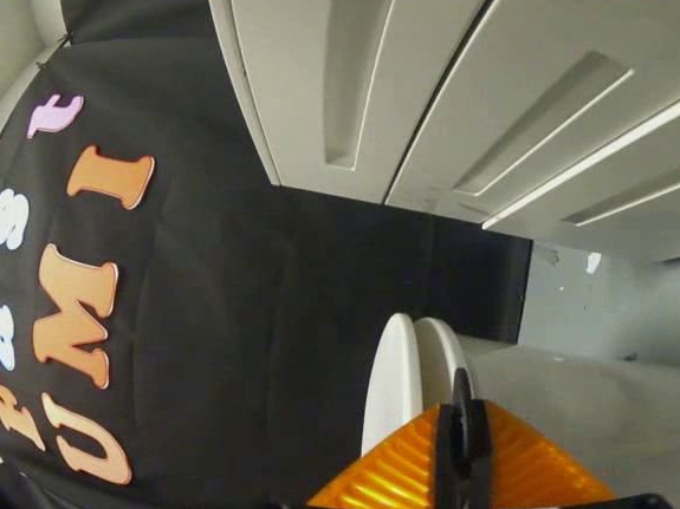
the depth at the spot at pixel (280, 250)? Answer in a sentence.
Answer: The distance between the lens and the spot at pixel (280, 250) is 98.7 cm.
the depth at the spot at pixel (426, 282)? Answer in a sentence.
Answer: The distance between the lens and the spot at pixel (426, 282) is 103.8 cm.
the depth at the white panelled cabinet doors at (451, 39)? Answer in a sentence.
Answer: The distance between the lens and the white panelled cabinet doors at (451, 39) is 12.6 cm.
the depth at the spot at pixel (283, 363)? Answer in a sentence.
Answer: The distance between the lens and the spot at pixel (283, 363) is 96.9 cm.
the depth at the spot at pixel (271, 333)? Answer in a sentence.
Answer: The distance between the lens and the spot at pixel (271, 333) is 97.0 cm.
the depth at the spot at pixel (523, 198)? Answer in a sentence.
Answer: The distance between the lens and the spot at pixel (523, 198) is 28.4 cm.
